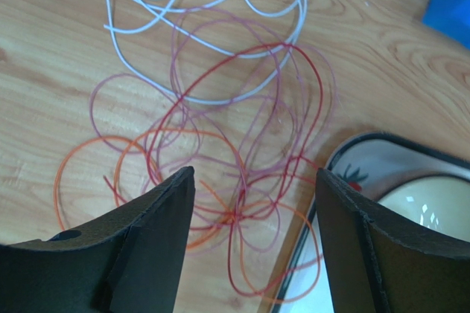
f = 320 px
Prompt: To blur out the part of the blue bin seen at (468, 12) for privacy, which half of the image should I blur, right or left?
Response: right

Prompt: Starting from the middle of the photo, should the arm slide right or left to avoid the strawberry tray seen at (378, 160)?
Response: left

